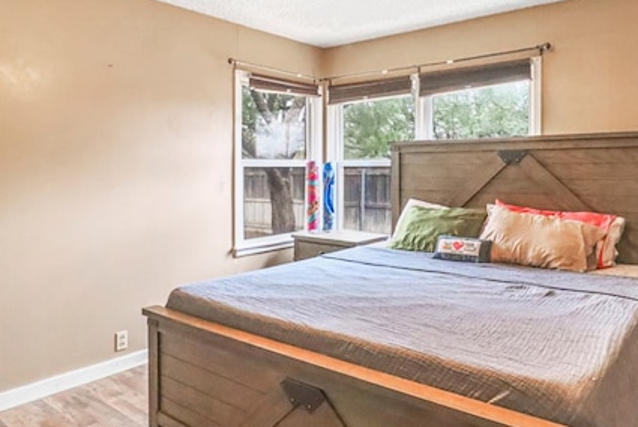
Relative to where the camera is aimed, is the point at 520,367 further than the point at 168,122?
No

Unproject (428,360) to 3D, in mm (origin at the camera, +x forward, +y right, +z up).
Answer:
(1493, 330, -439)

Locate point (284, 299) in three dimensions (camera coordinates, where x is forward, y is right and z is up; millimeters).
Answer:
(2132, -139, -361)

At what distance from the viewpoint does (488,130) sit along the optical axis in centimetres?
365

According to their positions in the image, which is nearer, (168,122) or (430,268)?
(430,268)

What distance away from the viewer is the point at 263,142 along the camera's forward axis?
4.26 metres

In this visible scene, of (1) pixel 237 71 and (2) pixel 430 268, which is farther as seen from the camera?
(1) pixel 237 71

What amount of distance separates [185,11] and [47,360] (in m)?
2.35

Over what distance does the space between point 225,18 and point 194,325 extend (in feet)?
8.13

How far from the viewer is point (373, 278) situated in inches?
97.9

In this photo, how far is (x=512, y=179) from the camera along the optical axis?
3.26 meters

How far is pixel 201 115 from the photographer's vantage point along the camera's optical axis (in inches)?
145

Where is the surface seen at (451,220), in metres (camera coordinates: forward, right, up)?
(3.21, 0.86, -0.04)

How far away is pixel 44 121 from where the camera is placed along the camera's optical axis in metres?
2.94

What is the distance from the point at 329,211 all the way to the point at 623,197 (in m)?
2.42

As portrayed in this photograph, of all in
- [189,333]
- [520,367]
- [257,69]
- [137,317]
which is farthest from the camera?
[257,69]

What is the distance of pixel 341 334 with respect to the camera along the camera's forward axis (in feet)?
5.65

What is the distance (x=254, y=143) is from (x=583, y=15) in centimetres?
254

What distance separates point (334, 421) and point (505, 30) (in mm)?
2918

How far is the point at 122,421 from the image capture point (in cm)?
262

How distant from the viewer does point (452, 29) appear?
3.70m

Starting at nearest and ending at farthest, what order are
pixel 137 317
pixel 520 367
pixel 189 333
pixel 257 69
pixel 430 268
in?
pixel 520 367 → pixel 189 333 → pixel 430 268 → pixel 137 317 → pixel 257 69

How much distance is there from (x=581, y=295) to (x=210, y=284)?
5.42 feet
